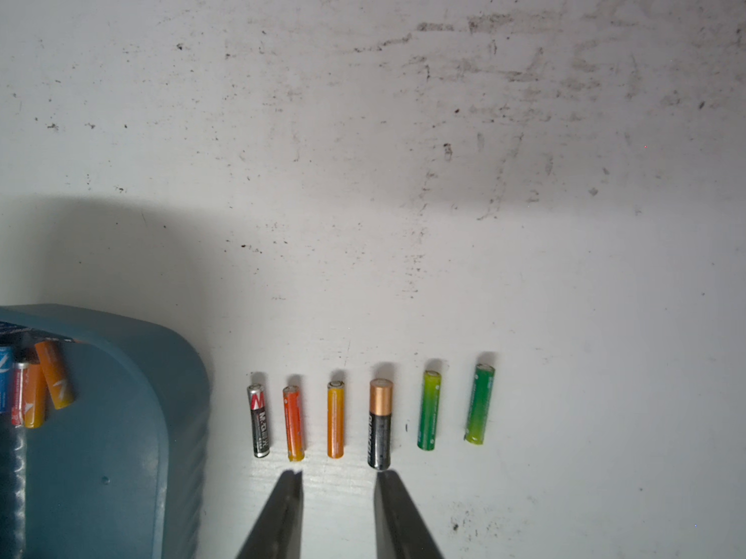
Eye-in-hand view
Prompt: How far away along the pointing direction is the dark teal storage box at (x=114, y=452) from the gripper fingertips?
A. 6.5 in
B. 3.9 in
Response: B. 3.9 in

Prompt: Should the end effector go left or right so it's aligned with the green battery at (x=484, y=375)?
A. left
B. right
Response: B. right

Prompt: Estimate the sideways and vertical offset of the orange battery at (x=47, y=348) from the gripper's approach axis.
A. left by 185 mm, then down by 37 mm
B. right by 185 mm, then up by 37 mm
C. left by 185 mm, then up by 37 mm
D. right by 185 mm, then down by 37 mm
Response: A. left by 185 mm, then down by 37 mm

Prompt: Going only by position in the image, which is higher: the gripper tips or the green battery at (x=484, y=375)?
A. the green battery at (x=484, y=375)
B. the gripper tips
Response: A. the green battery at (x=484, y=375)

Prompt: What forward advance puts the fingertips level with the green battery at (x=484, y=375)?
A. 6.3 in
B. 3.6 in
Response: B. 3.6 in

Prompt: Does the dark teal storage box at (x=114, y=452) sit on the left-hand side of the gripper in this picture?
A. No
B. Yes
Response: B. Yes

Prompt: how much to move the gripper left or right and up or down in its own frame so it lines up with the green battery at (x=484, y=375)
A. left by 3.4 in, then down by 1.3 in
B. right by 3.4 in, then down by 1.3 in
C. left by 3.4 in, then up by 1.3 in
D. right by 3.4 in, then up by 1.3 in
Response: B. right by 3.4 in, then down by 1.3 in

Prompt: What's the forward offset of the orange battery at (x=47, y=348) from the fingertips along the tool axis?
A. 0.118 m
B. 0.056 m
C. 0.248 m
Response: A. 0.118 m

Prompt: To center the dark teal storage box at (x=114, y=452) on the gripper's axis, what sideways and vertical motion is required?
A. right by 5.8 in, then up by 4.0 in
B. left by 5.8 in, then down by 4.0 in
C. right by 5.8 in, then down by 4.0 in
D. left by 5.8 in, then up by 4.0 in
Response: B. left by 5.8 in, then down by 4.0 in

